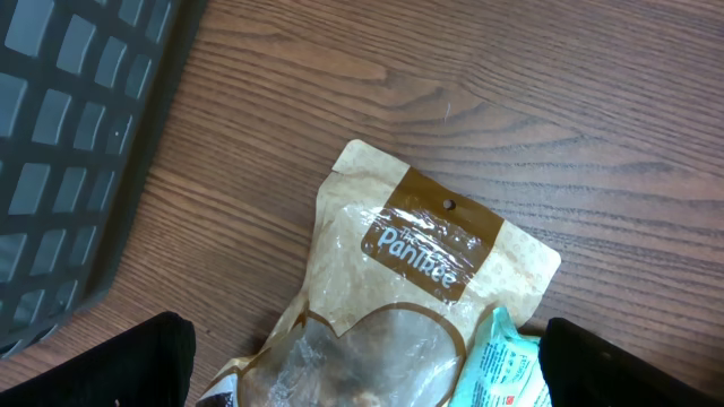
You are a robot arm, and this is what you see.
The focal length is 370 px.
depth check: point x=241, y=37 beyond point x=675, y=277?
Yes
What's the z-distance of point x=661, y=224 from the camera? [centimeters] A rough figure will do.
22 cm
If you measured straight from point x=241, y=37 to point x=399, y=244 with a ruler, what would you get? [centimeters] A rough figure will do.
19 cm
In this picture, how far from the camera is point x=145, y=189? [centimeters] A rough figure will do.
27 cm
distance from point x=145, y=189 to point x=533, y=16? [centimeters] A rough figure will do.
30 cm
In this picture, how far from the camera is point x=270, y=138? [centimeters] A rough figure will do.
26 cm
